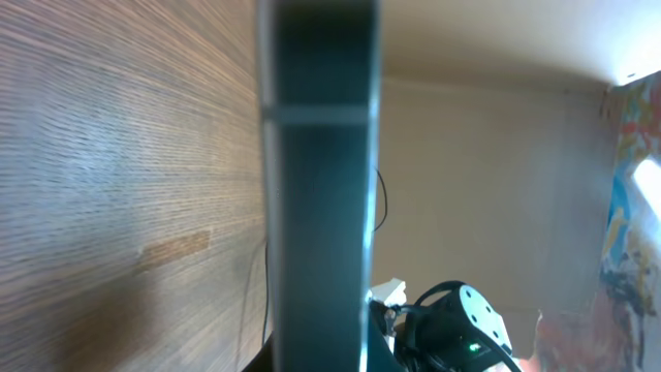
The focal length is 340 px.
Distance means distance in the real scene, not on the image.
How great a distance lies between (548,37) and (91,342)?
31.78 inches

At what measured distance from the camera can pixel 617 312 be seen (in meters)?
2.235

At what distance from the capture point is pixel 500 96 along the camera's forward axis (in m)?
0.948

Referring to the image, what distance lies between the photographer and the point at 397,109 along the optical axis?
3.234ft

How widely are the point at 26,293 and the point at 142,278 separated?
0.070 metres

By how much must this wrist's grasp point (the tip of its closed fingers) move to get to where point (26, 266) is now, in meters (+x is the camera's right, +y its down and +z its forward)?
(-0.121, -0.002, 0.037)

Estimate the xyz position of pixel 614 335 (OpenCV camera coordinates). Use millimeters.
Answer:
(1911, 1000, 2238)

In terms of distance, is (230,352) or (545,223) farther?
(545,223)

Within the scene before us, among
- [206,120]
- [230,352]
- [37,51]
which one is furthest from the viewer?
[230,352]

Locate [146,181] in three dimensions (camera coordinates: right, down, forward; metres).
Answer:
(-0.108, -0.003, 0.195)

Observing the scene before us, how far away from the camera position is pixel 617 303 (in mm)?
2234

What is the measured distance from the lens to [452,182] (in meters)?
0.963

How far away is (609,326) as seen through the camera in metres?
2.243

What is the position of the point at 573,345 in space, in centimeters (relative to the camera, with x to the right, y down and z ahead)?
(166.6, 108.8, 227.3)

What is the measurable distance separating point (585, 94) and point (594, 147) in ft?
0.486

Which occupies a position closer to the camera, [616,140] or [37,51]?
[37,51]

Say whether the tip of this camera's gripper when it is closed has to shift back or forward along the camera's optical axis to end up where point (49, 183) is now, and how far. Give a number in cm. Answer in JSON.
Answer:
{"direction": "forward", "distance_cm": 4.2}

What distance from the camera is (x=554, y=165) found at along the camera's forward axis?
0.930 m

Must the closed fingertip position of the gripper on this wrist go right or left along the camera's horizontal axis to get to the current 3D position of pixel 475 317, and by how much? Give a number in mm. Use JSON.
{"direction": "right", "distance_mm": 123}

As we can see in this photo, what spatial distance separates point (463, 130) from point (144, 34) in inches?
36.26

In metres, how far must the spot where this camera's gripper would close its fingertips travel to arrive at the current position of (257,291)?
0.358

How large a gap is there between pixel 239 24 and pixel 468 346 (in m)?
0.333

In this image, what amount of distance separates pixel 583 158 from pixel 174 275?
1.071 meters

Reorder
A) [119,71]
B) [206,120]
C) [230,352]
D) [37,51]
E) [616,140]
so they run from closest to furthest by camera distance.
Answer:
[37,51]
[119,71]
[206,120]
[230,352]
[616,140]

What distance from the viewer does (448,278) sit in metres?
0.975

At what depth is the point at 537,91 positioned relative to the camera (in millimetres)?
935
